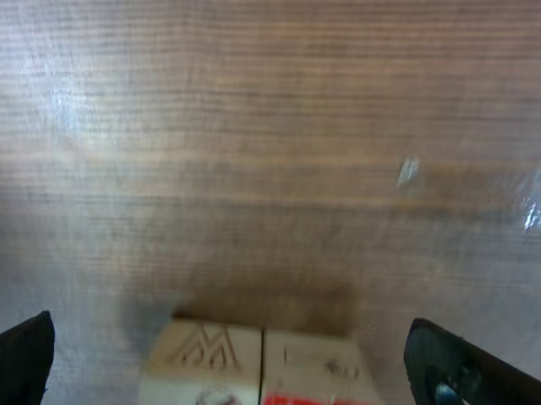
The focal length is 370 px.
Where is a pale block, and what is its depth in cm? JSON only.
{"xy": [202, 369], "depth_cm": 9.2}
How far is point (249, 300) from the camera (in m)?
0.115
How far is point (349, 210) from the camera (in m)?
0.108
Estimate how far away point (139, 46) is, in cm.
10.7
